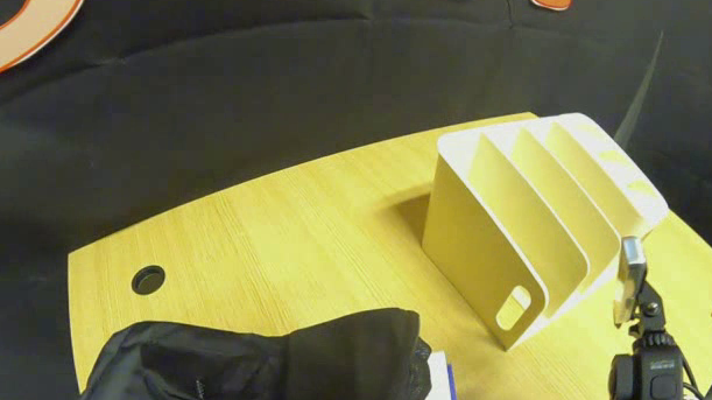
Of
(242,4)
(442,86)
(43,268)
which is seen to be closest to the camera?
(242,4)

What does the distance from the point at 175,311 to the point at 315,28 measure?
509mm

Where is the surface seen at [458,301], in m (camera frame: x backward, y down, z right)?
(-0.501, 0.161, 0.149)

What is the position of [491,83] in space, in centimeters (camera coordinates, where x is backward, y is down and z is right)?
(-78.3, -31.7, 30.2)

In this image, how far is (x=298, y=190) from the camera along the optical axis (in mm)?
674

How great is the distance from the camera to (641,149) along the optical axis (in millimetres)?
1269

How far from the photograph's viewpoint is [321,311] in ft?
1.571

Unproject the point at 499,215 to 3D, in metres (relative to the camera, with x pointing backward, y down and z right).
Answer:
(-0.518, 0.018, 0.209)

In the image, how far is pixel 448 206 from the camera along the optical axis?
482mm

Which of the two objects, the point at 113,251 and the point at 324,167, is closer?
the point at 113,251

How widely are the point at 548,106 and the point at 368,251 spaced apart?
2.598 feet

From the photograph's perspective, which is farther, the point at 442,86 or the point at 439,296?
the point at 442,86

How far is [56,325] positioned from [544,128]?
0.903 meters

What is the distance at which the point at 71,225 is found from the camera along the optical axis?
505 mm

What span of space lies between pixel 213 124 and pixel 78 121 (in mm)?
212

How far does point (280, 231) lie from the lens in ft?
1.954

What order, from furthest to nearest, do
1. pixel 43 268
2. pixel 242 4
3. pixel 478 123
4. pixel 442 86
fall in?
pixel 478 123
pixel 442 86
pixel 43 268
pixel 242 4

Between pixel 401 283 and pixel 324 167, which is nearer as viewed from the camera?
pixel 401 283

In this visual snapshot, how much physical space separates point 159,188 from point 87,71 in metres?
0.274

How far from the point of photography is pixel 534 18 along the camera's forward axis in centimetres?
63.2

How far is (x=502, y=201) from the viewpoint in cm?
50.5

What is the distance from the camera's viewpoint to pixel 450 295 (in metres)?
0.510

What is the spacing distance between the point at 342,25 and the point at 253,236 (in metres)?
0.406
